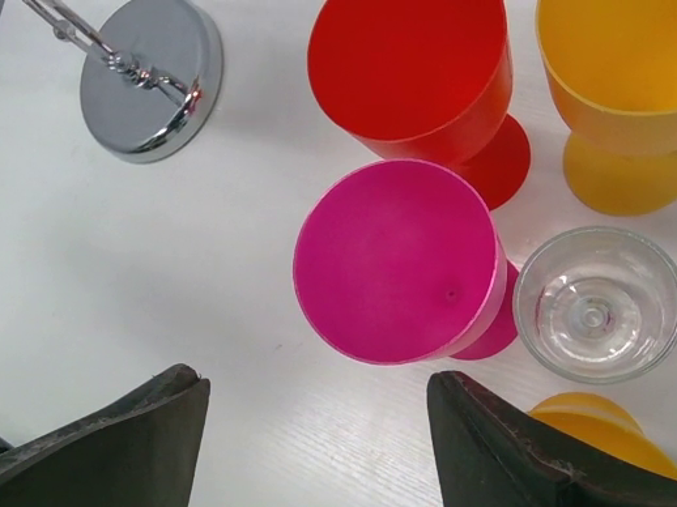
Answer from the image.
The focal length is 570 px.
Question: Relative to the gripper's fingertips, which is farther away, the red cup located at (408, 58) or the yellow goblet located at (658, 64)?
Answer: the yellow goblet

Question: I need the yellow goblet at the pink cup located at (404, 271). Do I move it left or right in the picture?
Answer: left

Question: To head to the red cup located at (408, 58), should the pink cup located at (404, 271) move down or up in the image?
Answer: up

Question: If the gripper moves 2 inches straight forward, do its fingertips overshoot the position level with the pink cup located at (404, 271)? True or false?
Answer: false

